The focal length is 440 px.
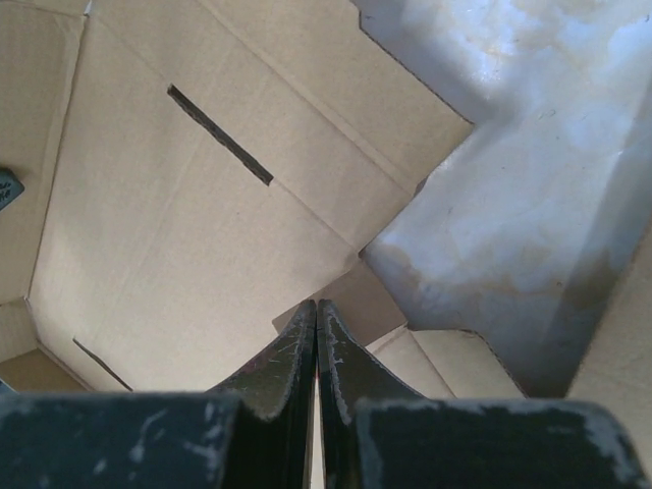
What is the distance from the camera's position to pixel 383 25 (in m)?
0.13

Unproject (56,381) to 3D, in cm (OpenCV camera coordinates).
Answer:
(-17.6, 8.9, 28.5)

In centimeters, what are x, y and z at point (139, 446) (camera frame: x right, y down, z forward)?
(-1.3, 1.4, 3.1)

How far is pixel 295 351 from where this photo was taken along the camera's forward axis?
9.6 cm

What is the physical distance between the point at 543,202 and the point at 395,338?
6.2cm

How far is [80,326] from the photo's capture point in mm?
264

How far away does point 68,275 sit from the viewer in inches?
9.83

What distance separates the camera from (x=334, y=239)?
6.28 inches

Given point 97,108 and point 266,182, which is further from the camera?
point 97,108

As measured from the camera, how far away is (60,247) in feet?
0.79

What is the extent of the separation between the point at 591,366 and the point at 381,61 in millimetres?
99

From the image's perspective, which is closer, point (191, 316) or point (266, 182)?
point (266, 182)

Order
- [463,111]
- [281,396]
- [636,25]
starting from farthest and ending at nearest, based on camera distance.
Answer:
[463,111], [636,25], [281,396]

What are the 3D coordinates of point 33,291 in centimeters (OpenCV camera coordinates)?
(-18.3, 3.0, 27.4)

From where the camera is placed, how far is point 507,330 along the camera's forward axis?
144mm

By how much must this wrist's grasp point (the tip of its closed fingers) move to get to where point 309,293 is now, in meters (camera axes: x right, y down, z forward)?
(-0.004, -0.002, 0.024)

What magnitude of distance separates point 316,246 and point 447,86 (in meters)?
0.07

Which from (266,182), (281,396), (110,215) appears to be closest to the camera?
(281,396)

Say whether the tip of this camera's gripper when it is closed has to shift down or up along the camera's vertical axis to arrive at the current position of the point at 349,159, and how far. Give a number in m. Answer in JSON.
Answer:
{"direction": "up", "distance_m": 0.049}

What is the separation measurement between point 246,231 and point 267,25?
7.5 cm

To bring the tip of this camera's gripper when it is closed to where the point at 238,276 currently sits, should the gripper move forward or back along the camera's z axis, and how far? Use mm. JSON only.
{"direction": "forward", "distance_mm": 38}

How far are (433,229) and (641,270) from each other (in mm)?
60

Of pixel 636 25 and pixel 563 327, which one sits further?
pixel 563 327

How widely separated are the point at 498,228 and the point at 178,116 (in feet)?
0.41

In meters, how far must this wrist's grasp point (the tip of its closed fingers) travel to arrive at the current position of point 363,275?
0.02

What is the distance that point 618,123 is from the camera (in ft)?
0.35

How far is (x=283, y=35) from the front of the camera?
139 millimetres
